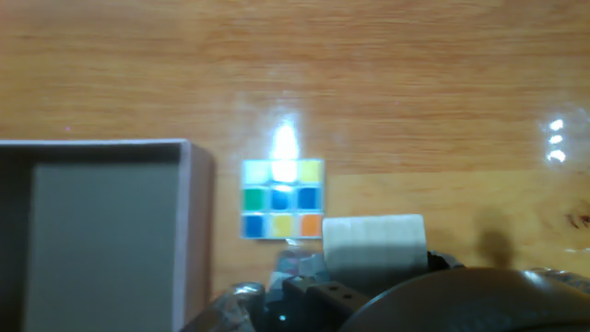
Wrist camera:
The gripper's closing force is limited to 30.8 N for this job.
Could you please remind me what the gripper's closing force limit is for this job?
The closing force limit is 30.8 N.
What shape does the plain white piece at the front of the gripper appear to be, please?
Roughly rectangular
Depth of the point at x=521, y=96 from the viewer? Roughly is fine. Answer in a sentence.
The point at x=521, y=96 has a depth from the camera of 347 millimeters.
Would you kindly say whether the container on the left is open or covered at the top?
It is open at the top.
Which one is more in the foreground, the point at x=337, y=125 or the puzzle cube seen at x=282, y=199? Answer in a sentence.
In the comparison between the point at x=337, y=125 and the puzzle cube seen at x=282, y=199, the closer to the camera is the puzzle cube seen at x=282, y=199.
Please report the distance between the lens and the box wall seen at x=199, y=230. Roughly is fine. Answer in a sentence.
The distance between the camera and the box wall seen at x=199, y=230 comes out to 313 millimeters.
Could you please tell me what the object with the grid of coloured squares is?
It is a multicoloured puzzle cube.
